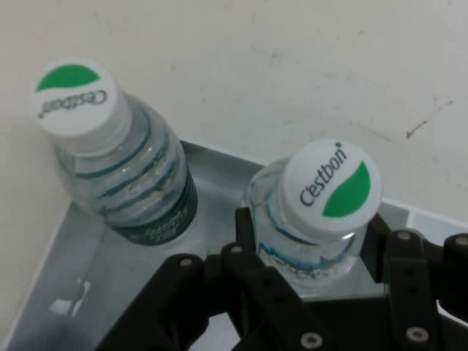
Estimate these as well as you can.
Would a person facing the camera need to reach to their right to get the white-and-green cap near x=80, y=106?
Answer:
Yes
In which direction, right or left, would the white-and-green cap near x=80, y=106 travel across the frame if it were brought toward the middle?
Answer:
Right
